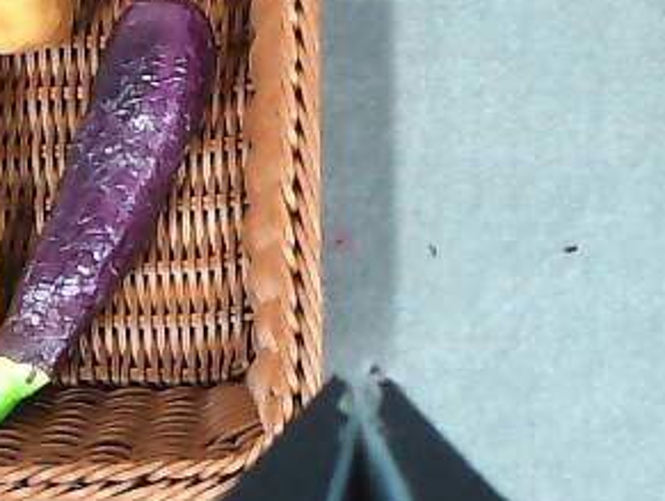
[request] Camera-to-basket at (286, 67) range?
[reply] Roughly 0.347 meters
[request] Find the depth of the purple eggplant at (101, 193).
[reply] Roughly 0.364 meters
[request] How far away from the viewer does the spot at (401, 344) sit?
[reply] Roughly 0.399 meters
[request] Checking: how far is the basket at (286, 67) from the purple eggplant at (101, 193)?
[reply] Roughly 0.079 meters
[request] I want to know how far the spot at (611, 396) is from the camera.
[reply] Roughly 0.388 meters
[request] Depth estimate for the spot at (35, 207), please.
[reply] Roughly 0.404 meters
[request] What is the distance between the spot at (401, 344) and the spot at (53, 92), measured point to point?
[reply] Roughly 0.168 meters
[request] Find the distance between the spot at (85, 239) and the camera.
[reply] Roughly 0.364 meters
